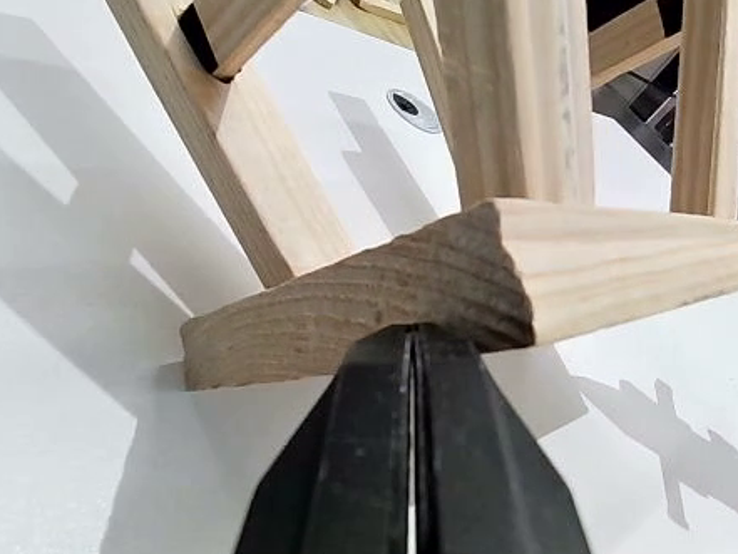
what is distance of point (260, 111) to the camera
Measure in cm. roughly 19.2 centimeters
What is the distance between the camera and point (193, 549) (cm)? roughly 14.4 centimeters
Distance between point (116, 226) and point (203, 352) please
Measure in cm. roughly 7.4 centimeters
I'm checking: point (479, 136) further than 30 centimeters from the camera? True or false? false
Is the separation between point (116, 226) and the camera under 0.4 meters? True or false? true
